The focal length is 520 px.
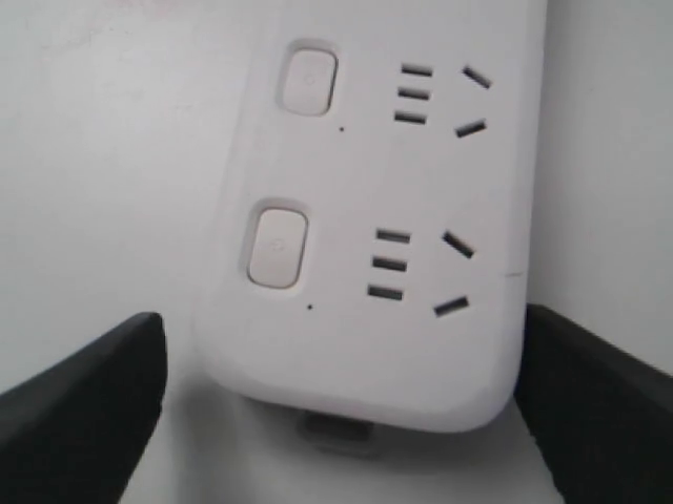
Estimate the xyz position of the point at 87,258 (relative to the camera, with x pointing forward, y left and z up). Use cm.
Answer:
(14.3, 6.8, -0.8)

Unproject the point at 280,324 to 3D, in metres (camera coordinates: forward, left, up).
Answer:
(0.108, 0.011, -0.020)

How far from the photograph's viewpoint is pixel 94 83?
0.516 feet

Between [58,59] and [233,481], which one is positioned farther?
[58,59]

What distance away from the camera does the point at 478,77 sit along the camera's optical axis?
12.4 cm

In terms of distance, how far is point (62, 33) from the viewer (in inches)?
6.38

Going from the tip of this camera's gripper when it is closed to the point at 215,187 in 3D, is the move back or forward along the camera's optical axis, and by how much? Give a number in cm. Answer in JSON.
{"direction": "forward", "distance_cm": 2.9}

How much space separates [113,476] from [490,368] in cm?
7.6

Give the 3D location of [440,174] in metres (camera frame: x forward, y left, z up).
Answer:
(0.117, -0.024, 0.012)

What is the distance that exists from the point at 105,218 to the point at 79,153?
0.072ft

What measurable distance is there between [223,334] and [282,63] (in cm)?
6.6

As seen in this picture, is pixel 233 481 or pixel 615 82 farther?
pixel 615 82

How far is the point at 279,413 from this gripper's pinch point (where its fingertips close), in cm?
2.5

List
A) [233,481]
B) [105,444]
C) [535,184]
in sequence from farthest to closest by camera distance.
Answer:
[535,184]
[233,481]
[105,444]

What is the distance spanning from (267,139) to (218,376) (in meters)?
0.05

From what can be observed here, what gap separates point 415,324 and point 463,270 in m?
0.02

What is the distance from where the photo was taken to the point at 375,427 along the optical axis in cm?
13.1

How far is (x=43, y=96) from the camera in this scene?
6.16 inches

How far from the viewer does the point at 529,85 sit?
12.4cm

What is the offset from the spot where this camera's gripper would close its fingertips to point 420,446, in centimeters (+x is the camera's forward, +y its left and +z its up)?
(1.1, -2.0, -2.3)

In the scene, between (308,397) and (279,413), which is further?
(279,413)

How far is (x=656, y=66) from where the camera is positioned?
6.22 inches

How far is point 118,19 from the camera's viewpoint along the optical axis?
16.3 cm

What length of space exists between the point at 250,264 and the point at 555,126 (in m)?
0.10

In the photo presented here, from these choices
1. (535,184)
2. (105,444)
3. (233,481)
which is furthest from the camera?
(535,184)

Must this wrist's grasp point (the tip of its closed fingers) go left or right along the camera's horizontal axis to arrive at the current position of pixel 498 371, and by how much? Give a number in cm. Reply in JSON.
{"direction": "right", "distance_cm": 3.1}

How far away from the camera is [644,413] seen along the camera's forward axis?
0.255 feet
